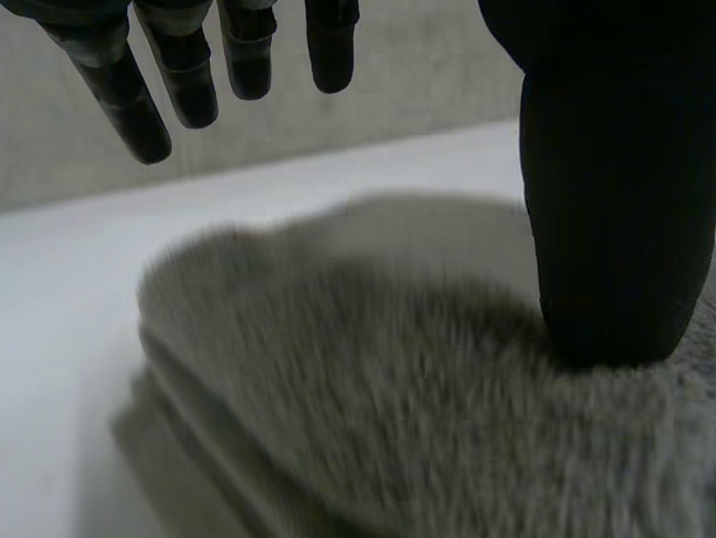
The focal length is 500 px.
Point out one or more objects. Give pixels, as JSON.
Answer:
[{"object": "towel", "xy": [387, 455]}]

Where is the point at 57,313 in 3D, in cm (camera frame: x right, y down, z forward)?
(-25.2, 3.7, 41.1)

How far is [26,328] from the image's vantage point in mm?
393

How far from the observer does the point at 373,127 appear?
770mm

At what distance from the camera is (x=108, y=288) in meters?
0.443

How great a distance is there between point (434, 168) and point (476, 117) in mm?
219

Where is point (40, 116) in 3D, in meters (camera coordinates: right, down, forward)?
(-0.363, -0.175, 0.564)

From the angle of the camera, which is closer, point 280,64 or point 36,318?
point 36,318

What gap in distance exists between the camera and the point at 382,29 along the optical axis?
0.730 m

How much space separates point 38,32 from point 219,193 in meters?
0.256

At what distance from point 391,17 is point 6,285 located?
0.601 meters

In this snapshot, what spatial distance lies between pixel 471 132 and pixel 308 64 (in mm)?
310

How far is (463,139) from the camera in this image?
32.43 inches

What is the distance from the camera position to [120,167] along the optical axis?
0.619 meters

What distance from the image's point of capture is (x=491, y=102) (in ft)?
2.827

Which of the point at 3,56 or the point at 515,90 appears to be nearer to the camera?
the point at 3,56

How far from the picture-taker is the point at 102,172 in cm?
61.1

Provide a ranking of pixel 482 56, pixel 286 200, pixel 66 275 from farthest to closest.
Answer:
pixel 482 56 > pixel 286 200 > pixel 66 275
